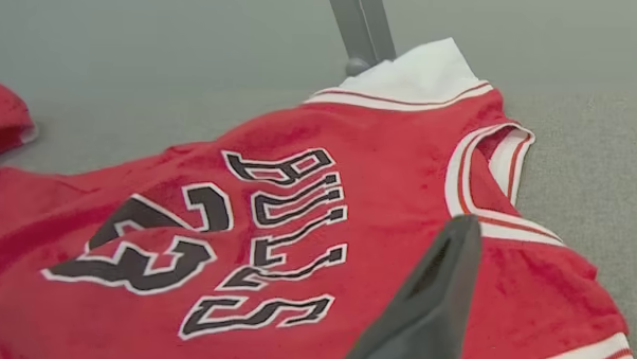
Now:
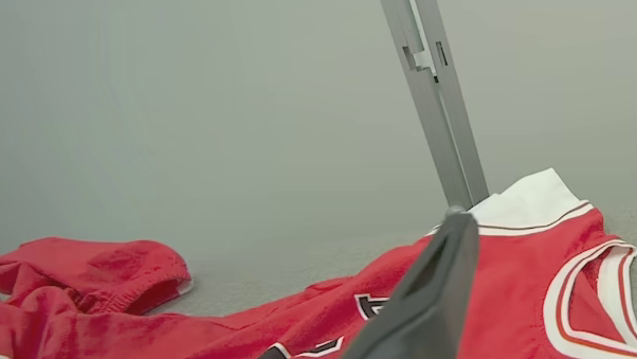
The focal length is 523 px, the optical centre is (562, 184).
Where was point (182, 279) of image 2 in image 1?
[24, 126]
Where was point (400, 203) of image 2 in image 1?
[296, 49]
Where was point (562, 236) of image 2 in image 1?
[458, 115]
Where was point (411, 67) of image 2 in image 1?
out of view
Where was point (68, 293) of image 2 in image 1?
out of view
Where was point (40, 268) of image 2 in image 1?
out of view
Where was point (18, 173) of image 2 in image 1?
out of view
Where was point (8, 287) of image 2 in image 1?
out of view
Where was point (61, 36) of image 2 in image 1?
out of view
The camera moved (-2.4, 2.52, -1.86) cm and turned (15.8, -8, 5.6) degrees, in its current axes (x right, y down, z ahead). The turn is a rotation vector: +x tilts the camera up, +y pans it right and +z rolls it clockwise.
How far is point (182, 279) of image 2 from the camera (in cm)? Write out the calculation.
In image 1: (24, 126)
Lens distortion: too large to triangulate
Depth ≈ 47.7 cm
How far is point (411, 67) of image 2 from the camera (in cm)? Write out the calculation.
In image 1: out of view, so can't triangulate
Depth ≈ 78.3 cm
